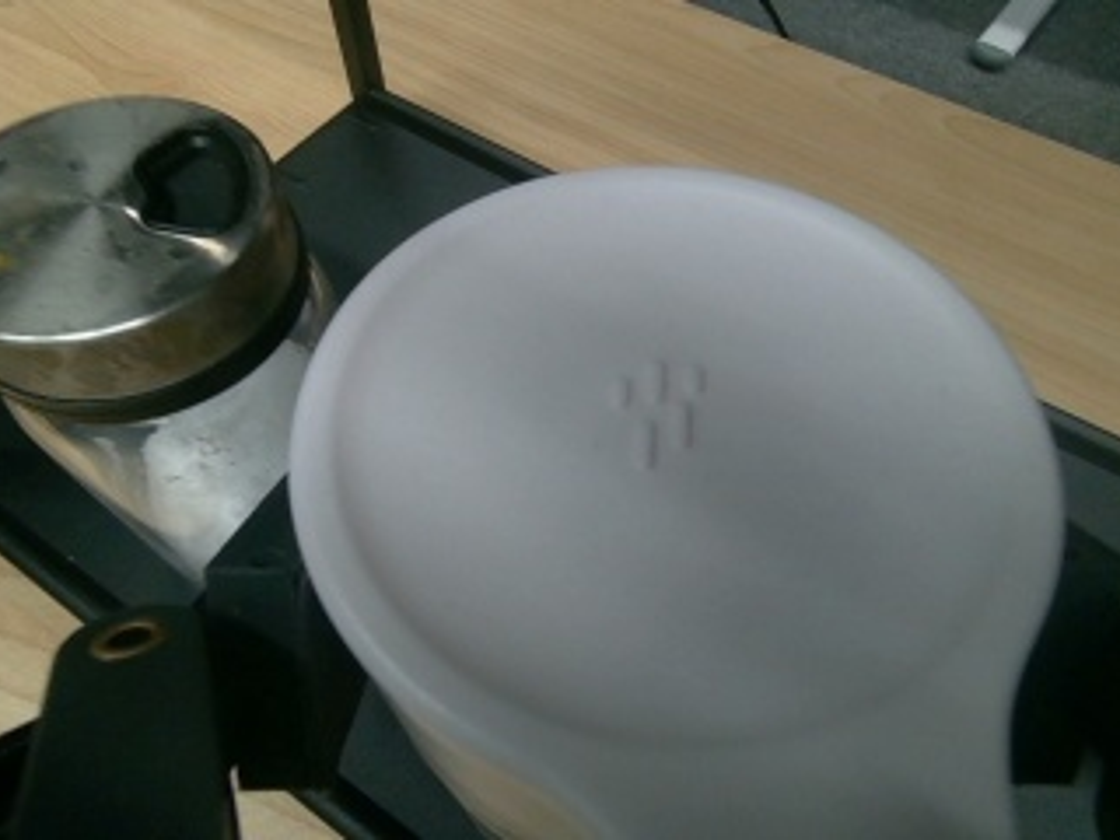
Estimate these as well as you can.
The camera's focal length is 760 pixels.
Checking the round white lid located at x=673, y=467 against the metal lid located at x=99, y=250, the farther from the camera turns out to be the metal lid.
The real-world width of the round white lid located at x=673, y=467 is close to 2.2 inches.
The direct distance between the round white lid located at x=673, y=467 and the metal lid located at x=99, y=250 works out to 3.8 inches.
